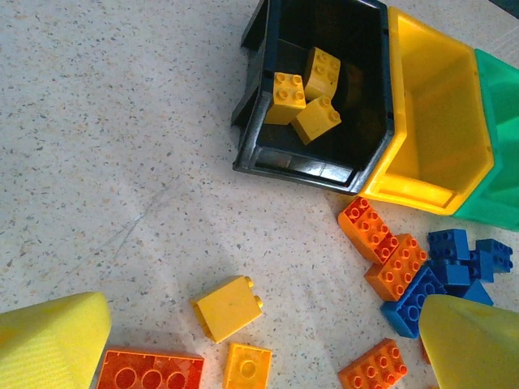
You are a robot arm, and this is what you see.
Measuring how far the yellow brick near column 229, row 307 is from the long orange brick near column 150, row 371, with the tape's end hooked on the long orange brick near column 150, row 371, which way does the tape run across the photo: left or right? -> right
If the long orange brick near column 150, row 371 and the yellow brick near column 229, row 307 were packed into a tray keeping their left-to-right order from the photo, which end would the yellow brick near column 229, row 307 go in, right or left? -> right
